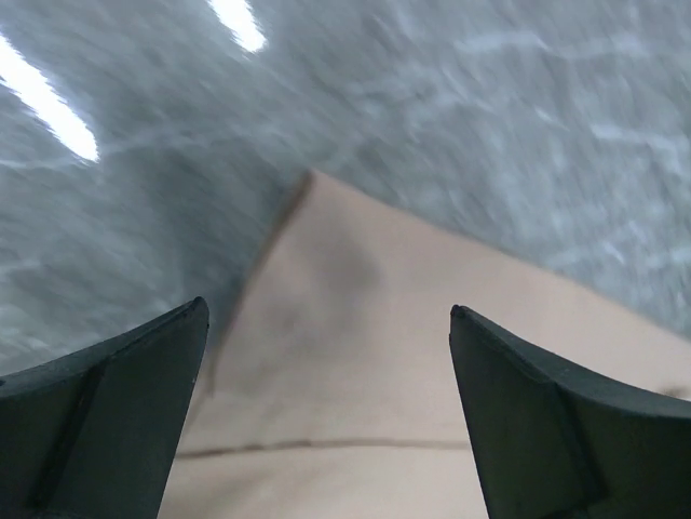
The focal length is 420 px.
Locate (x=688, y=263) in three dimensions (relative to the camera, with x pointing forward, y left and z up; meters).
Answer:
(0.321, -0.265, -0.001)

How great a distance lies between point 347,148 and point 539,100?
4.22 inches

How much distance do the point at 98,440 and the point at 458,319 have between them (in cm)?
10.4

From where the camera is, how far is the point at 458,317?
0.456ft

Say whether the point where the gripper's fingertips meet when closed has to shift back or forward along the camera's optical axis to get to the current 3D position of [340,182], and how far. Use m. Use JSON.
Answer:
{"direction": "forward", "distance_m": 0.050}

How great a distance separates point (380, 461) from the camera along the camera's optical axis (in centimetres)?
29.5

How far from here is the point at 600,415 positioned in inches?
2.42

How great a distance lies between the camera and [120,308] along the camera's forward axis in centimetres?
18.9

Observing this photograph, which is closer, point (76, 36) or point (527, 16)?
point (76, 36)

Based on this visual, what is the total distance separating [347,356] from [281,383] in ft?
0.132

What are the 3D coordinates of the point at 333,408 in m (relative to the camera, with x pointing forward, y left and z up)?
(0.258, 0.007, -0.089)

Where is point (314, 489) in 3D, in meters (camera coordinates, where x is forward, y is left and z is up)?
(0.284, 0.020, -0.154)

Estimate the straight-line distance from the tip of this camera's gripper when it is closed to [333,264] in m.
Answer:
0.069

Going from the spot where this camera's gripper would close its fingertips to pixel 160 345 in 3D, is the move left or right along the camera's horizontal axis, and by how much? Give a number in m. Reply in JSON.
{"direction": "left", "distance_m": 0.043}

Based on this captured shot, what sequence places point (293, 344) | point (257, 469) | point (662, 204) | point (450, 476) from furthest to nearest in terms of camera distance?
point (450, 476) → point (662, 204) → point (257, 469) → point (293, 344)

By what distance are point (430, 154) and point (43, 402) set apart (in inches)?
7.24

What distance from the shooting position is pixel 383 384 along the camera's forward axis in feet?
0.867

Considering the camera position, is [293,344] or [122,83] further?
[293,344]

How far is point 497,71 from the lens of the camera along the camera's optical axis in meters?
0.202

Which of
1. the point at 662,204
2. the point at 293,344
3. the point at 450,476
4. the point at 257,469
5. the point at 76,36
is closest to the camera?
the point at 76,36

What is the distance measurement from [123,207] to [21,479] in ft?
0.415

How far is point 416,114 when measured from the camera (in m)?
0.198

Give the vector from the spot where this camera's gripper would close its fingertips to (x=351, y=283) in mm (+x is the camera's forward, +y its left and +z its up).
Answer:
(76, -10, 6)

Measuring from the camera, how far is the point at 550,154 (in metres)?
0.234

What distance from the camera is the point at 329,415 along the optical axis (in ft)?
0.853

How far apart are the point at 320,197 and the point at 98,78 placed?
0.321 ft

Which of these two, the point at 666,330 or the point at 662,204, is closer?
the point at 662,204
